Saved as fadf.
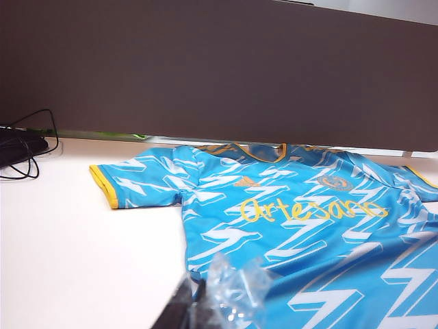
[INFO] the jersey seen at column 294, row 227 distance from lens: 47.8 cm.
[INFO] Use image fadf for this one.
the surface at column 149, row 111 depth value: 71.0 cm.
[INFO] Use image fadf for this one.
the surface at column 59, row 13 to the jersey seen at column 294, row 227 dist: 58.2 cm.
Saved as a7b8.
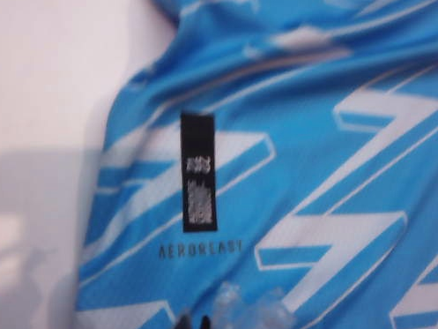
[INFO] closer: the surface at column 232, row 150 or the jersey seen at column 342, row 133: The surface at column 232, row 150.
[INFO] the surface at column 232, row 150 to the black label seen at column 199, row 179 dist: 2.2 cm.
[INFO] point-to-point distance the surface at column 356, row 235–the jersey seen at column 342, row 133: 5.5 cm.
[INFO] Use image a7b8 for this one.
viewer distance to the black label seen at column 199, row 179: 17.6 cm.
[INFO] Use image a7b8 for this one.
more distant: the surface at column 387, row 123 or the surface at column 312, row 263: The surface at column 387, row 123.
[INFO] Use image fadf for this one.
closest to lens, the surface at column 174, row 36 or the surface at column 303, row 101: The surface at column 174, row 36.
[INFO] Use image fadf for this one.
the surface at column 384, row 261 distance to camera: 42.0 cm.
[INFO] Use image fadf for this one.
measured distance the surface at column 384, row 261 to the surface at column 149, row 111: 54.5 cm.
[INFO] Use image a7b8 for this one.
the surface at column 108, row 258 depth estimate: 15.1 cm.
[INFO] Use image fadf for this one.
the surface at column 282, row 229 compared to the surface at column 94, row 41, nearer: The surface at column 282, row 229.
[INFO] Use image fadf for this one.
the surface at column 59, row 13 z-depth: 59.4 cm.
